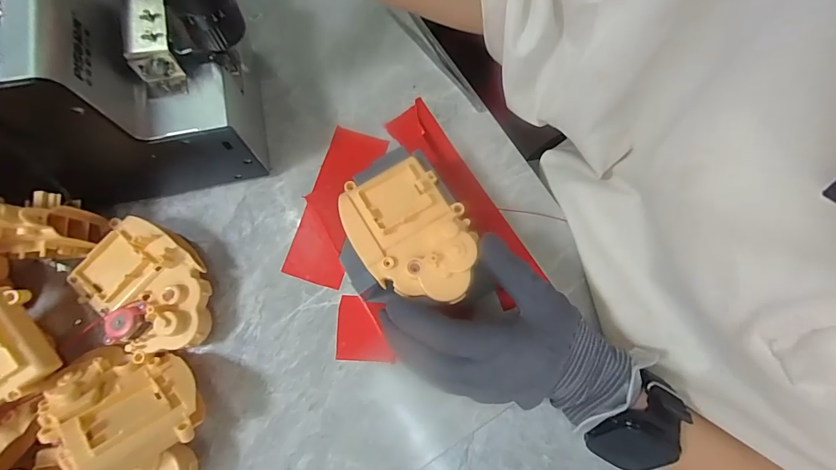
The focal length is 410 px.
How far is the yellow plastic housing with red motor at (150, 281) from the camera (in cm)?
28.2
